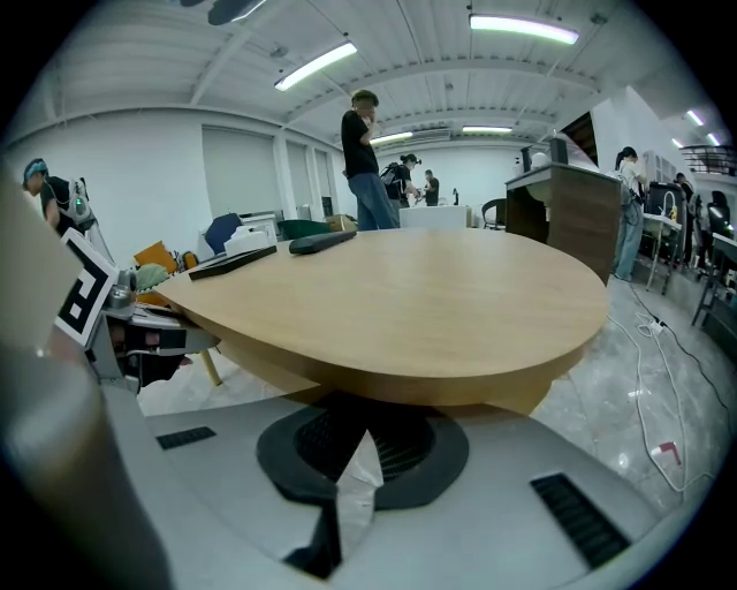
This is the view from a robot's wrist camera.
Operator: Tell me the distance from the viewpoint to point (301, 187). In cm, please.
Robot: Estimated at 374.7 cm.
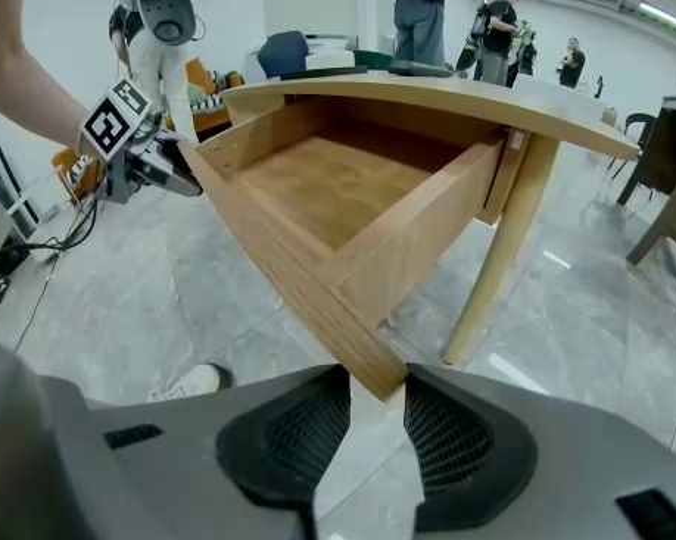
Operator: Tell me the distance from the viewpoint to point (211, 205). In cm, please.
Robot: Estimated at 98.0 cm.
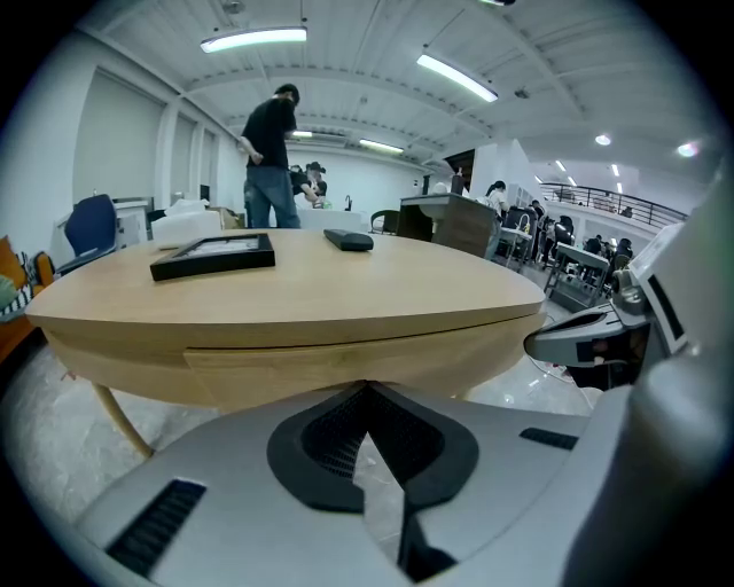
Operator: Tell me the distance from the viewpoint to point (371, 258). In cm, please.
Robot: Estimated at 21.7 cm.
